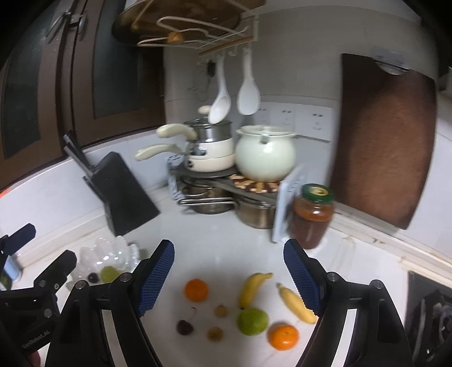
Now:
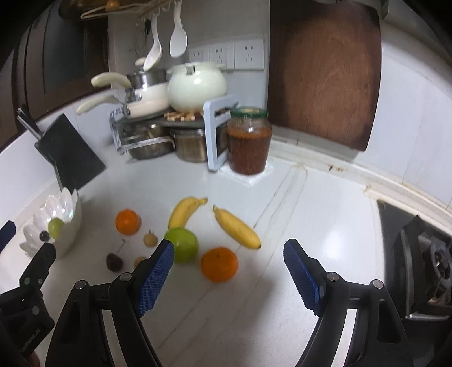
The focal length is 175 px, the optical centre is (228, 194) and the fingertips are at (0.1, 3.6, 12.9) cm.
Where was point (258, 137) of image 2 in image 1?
[322, 220]
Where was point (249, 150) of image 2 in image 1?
[313, 229]
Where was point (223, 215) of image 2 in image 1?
[290, 295]
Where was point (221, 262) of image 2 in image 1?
[287, 336]
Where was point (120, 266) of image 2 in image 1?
[190, 331]
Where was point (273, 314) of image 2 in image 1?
out of view
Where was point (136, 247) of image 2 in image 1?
[207, 317]
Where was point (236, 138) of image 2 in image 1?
[303, 218]
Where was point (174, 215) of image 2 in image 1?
[245, 293]
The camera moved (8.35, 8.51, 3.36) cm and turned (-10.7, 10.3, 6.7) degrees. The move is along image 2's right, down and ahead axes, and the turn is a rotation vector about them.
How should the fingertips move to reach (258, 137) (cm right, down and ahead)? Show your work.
In image 1: (322, 220)
Lens distortion: too large to triangulate
Depth by eye ≈ 33.9 cm
Right of the camera ≈ 6.1 cm
Down from the camera ≈ -11.5 cm
From the fingertips = (right, down, depth) - fingertips = (6.1, -11.5, 33.9) - (0.1, 3.6, 12.9) = (6.0, -15.1, 21.0) cm
Is that point where the fingertips would close? no
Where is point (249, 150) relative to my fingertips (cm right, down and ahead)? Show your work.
In image 1: (313, 229)
Lens distortion: too large to triangulate
Depth by eye ≈ 35.6 cm
Right of the camera ≈ 4.4 cm
Down from the camera ≈ -9.3 cm
From the fingertips = (right, down, depth) - fingertips = (4.4, -9.3, 35.6) - (0.1, 3.6, 12.9) = (4.3, -12.9, 22.7) cm
Is that point where the fingertips would close? no
